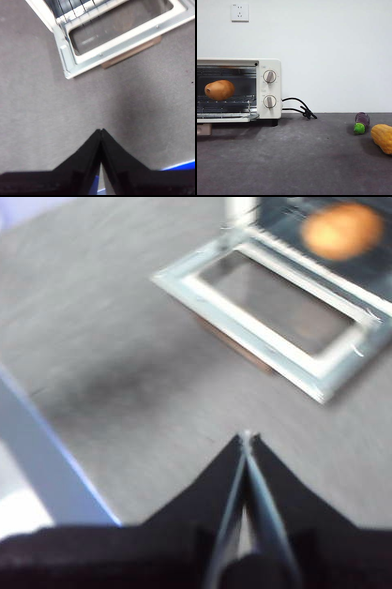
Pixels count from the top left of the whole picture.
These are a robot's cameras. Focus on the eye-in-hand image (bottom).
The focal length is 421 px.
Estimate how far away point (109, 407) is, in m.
0.491
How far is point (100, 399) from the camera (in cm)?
49.8
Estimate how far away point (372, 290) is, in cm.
54.2
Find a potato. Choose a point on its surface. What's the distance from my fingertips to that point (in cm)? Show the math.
Where the fingertips would meet: pixel (249, 443), depth ≈ 13.4 cm
Potato: pixel (342, 231), depth ≈ 50.1 cm
Ahead = object depth − fingertip depth = 50.1 − 13.4 = 36.7 cm
Right of the fingertips ≈ 11.0 cm
Down from the fingertips ≈ -18.2 cm
Total distance = √(ahead² + right² + down²) = √(36.7² + 11.0² + (-18.2)²) = 42.4 cm
